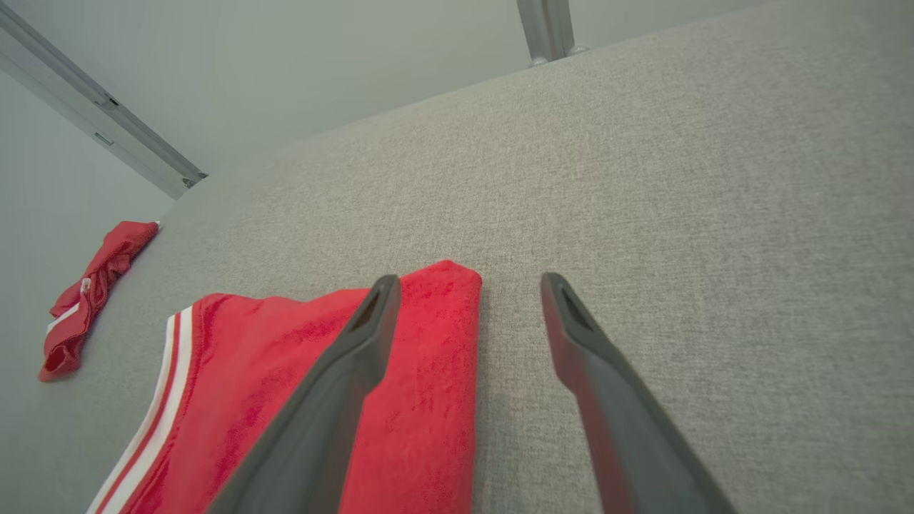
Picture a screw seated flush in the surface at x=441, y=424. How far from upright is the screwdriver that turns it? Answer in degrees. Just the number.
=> 12
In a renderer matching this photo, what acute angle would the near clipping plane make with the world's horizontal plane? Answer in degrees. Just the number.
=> 42
